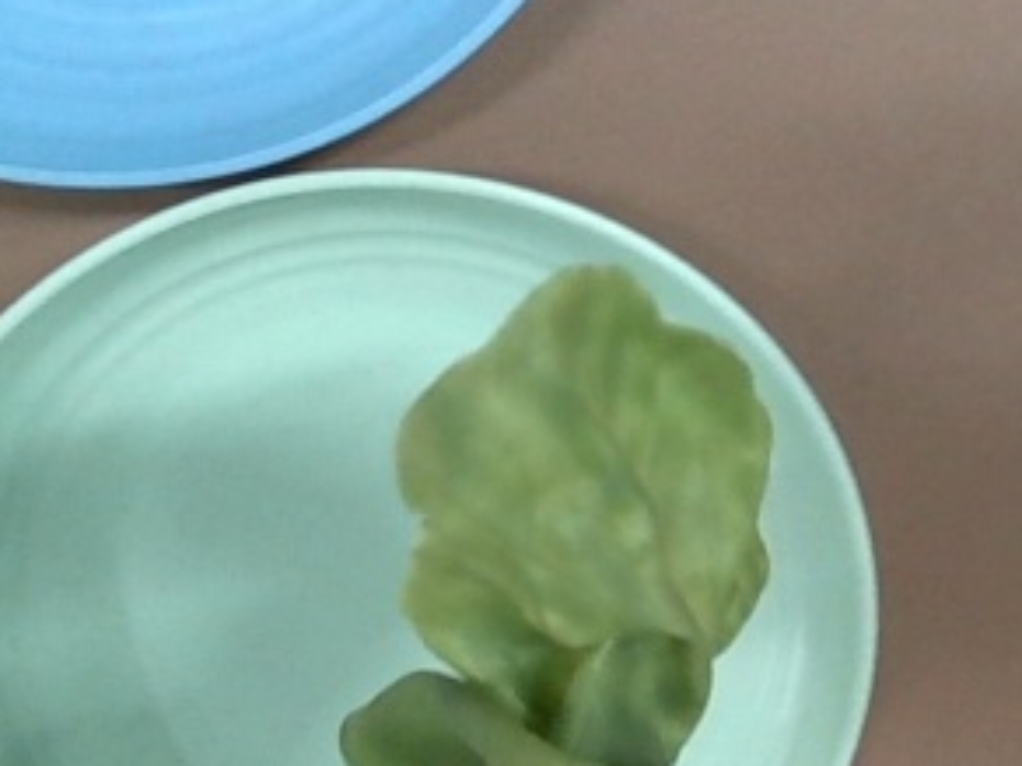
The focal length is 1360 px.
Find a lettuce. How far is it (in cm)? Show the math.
Location: (589, 459)
Edge pixels: (418, 520), (714, 655)
Size in the image = sqrt((714 - 418)^2 + (655 - 520)^2) = 325 px
Real size ≈ 3.6 cm
Depth = focal length * real size / size in the image = 1360 * 3.6 / 325 = 15.1 cm
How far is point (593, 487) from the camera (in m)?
0.146
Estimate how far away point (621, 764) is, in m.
0.140
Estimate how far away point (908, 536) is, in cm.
30.9
